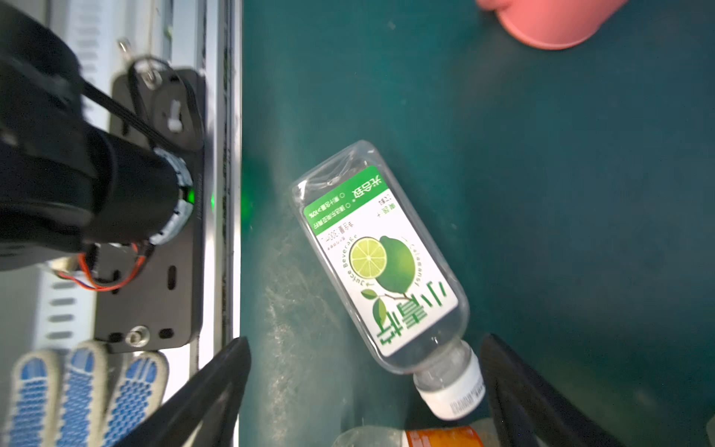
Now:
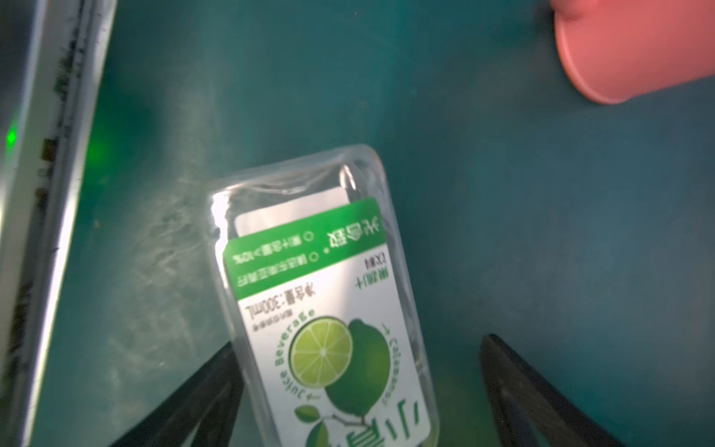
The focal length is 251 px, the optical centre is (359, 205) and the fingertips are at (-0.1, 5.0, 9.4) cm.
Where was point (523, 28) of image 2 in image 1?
[473, 28]
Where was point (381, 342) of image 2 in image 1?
[403, 247]
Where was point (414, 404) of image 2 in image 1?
[439, 283]
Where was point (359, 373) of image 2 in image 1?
[394, 267]
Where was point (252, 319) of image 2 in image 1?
[325, 244]
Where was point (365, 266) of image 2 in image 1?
[379, 204]
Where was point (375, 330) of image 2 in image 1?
[397, 240]
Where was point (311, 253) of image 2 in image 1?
[346, 204]
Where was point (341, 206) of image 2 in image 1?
[356, 175]
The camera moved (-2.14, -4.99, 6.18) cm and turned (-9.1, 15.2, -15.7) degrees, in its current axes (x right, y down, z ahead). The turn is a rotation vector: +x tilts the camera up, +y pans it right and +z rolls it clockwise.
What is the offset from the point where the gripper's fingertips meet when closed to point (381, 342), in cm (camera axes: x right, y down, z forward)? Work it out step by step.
Same point in image 1: (403, 247)
Lens distortion: small
Without the rotation = (403, 247) rotated by (9.1, -15.2, 15.7) degrees = (329, 208)
Shift in y = 208 − 342 = -134 px
Pixels from centre = 208 − 205 = 3 px
Depth = (focal length × move down − pixels from centre × move ahead) ÷ shift = (251 × (-4.99) − 3 × 6.18) ÷ (-134) = (-1252.49 − 18.54) ÷ (-134) = -1271.03 ÷ (-134) = 9.5 cm
Right of the camera ≈ 0.8 cm
Down from the camera ≈ 4.9 cm
From the fingertips = (right, down, depth) − fingertips = (0.8, 4.9, 9.5) − (-0.1, 5.0, 9.4) = (0.9, -0.1, 0.1) cm
Would closing now pinch that exact spot? yes
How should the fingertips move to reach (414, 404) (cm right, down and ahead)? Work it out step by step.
Same point in image 1: (439, 283)
Lens distortion: small
Without the rotation = (439, 283) rotated by (9.1, -15.2, 15.7) degrees = (352, 248)
Shift in y = 248 − 404 = -156 px
Pixels from centre = 248 − 205 = 43 px
Depth = (focal length × move down − pixels from centre × move ahead) ÷ shift = (251 × (-4.99) − 43 × 6.18) ÷ (-156) = (-1252.49 − 265.74) ÷ (-156) = -1518.23 ÷ (-156) = 9.7 cm
Right of the camera ≈ 2.1 cm
Down from the camera ≈ 7.3 cm
From the fingertips = (right, down, depth) − fingertips = (2.1, 7.3, 9.7) − (-0.1, 5.0, 9.4) = (2.2, 2.3, 0.3) cm
Would closing now pinch that exact spot? no
